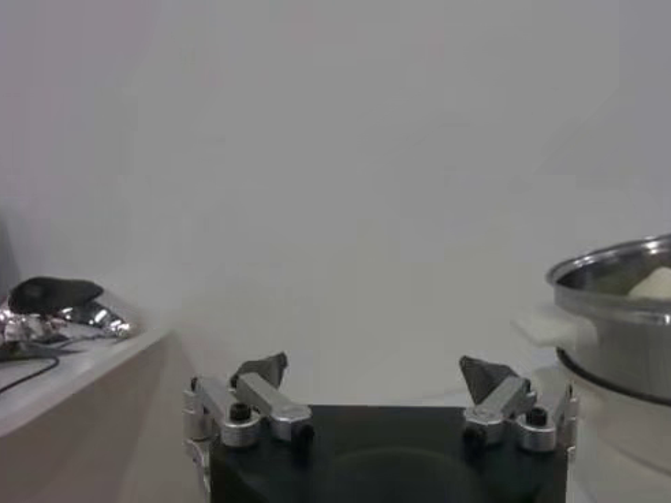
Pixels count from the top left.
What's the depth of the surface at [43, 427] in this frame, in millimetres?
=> 774 millimetres
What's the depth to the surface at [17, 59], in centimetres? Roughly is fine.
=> 71 centimetres
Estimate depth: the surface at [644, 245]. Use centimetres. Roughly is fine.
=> 45 centimetres
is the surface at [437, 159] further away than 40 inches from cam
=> No
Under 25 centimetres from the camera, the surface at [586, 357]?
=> No
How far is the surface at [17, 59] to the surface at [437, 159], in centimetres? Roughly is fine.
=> 67 centimetres
